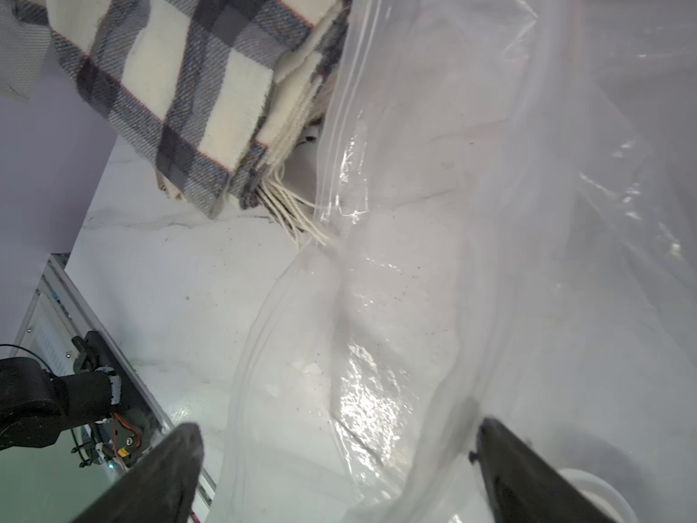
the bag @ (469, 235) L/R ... right
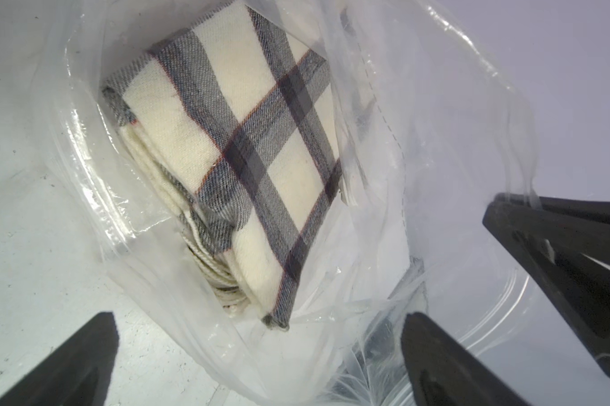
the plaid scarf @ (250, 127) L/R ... left
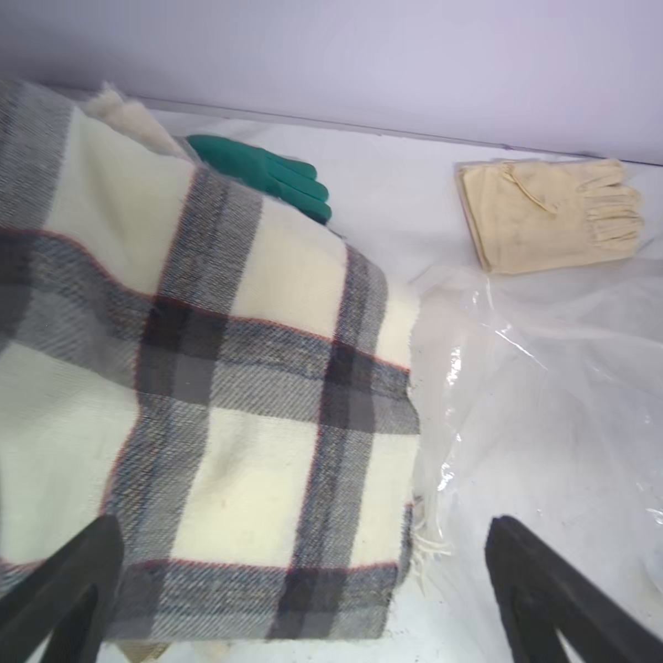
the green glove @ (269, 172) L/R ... left
